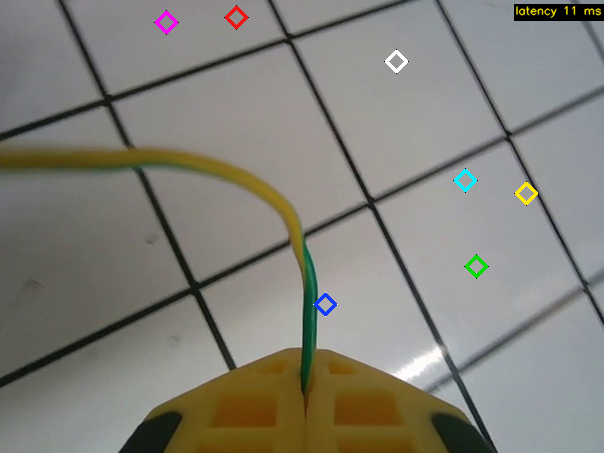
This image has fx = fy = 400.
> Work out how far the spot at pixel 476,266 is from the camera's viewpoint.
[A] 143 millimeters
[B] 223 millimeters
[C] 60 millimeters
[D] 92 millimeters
[B]
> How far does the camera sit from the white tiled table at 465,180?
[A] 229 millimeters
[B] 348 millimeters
[A]
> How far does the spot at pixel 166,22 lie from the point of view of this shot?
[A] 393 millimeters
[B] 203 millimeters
[B]
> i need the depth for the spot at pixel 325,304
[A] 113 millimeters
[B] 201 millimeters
[B]
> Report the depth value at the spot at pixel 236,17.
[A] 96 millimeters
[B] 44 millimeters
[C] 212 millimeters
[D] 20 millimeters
[C]
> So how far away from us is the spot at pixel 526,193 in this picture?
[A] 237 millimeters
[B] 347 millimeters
[A]
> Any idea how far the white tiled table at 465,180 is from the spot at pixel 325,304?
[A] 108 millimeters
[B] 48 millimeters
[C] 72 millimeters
[A]
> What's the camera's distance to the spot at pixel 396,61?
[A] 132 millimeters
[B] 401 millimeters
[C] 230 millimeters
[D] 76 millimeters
[C]
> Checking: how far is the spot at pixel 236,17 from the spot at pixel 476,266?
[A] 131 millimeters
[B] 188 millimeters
[B]
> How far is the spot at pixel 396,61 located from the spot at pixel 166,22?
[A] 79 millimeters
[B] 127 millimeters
[B]
